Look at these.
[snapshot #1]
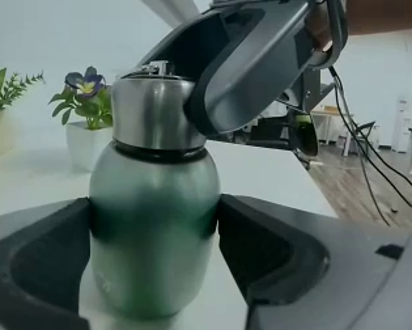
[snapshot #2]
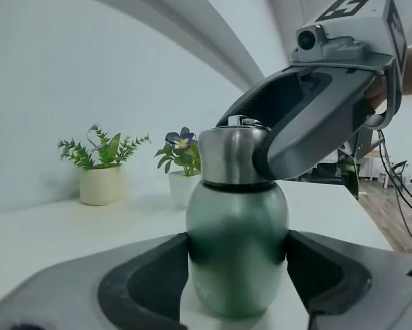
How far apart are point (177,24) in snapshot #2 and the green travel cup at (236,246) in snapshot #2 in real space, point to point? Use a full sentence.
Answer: Taking depth into account, point (177,24) in snapshot #2 and the green travel cup at (236,246) in snapshot #2 are 823 mm apart.
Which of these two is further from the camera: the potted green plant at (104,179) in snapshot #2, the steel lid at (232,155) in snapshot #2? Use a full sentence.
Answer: Of the potted green plant at (104,179) in snapshot #2 and the steel lid at (232,155) in snapshot #2, the one farther from the camera is the potted green plant.
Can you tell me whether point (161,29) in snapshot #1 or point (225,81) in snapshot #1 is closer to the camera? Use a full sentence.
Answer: Depth-wise, of point (161,29) in snapshot #1 and point (225,81) in snapshot #1, the nearer is point (225,81) in snapshot #1.
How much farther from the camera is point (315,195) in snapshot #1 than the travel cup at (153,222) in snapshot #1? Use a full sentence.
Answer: The extra depth of point (315,195) in snapshot #1 over the travel cup at (153,222) in snapshot #1 is 221 mm.
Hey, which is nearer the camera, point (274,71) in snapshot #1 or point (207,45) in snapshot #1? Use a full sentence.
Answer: For point (274,71) in snapshot #1 versus point (207,45) in snapshot #1, closer to the camera is point (274,71) in snapshot #1.
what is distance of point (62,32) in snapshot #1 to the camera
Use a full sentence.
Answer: Point (62,32) in snapshot #1 appears at a camera distance of 355 mm.
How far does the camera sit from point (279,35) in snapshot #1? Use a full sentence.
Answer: Looking through the camera, point (279,35) in snapshot #1 is about 82 mm away.
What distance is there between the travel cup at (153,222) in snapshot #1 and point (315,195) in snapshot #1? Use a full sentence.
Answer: The estimated distance from point (315,195) in snapshot #1 to the travel cup at (153,222) in snapshot #1 is 288 mm.
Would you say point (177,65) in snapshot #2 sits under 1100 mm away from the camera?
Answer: Yes
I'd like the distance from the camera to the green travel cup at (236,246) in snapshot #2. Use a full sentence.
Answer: Relative to the camera, the green travel cup at (236,246) in snapshot #2 sits at a depth of 70 mm.
